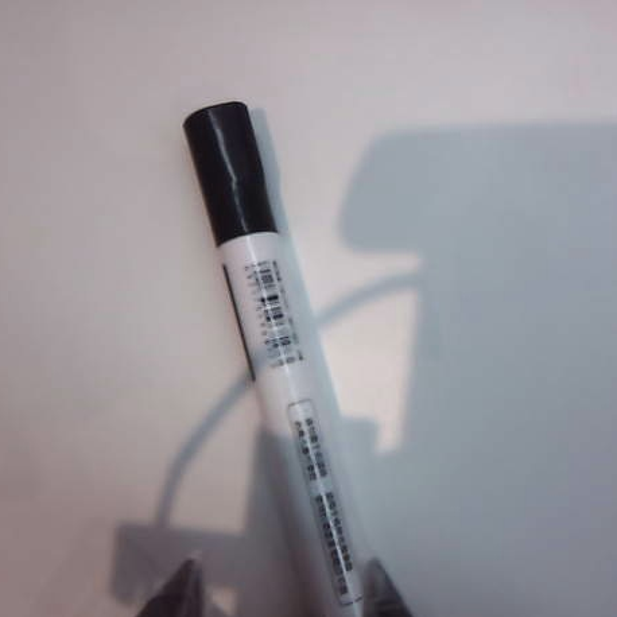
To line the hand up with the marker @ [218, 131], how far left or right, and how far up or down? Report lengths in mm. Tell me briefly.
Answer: Approximately 20 millimetres to the left and 46 millimetres up.
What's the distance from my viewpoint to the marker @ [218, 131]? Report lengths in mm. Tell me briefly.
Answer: Approximately 138 millimetres.
